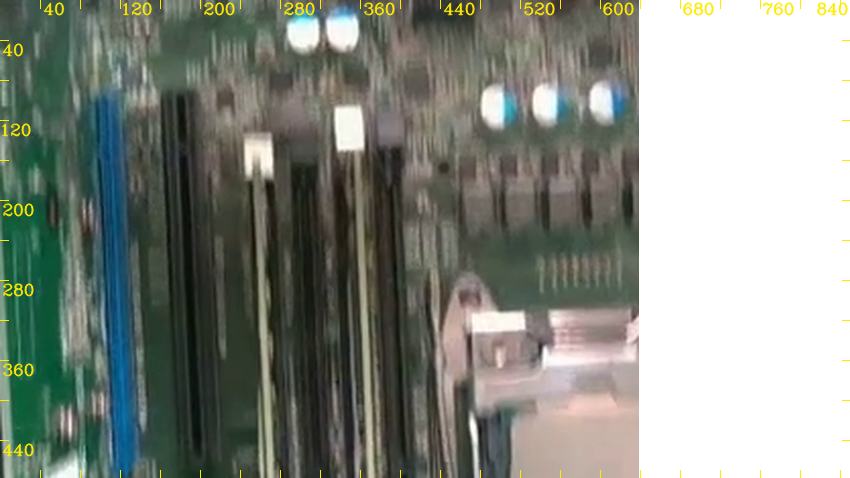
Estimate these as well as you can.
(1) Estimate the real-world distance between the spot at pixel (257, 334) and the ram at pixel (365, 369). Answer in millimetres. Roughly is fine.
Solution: 28 millimeters
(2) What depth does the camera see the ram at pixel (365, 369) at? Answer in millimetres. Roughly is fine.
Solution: 195 millimeters
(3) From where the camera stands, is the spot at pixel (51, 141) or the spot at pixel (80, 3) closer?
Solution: the spot at pixel (51, 141)
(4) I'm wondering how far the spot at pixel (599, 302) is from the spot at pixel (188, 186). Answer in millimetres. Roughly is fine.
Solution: 104 millimeters
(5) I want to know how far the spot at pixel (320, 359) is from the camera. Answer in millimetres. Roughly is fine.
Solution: 195 millimeters
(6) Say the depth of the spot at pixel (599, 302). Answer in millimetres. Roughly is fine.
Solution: 198 millimeters
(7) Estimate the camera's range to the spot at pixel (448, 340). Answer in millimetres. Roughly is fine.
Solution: 196 millimeters
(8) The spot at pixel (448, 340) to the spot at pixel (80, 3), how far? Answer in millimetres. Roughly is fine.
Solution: 115 millimeters
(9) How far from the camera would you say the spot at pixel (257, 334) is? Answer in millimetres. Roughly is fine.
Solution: 196 millimeters
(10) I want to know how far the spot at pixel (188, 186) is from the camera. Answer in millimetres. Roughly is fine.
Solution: 194 millimeters
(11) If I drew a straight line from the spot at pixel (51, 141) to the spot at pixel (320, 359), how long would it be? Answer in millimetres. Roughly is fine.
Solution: 81 millimeters
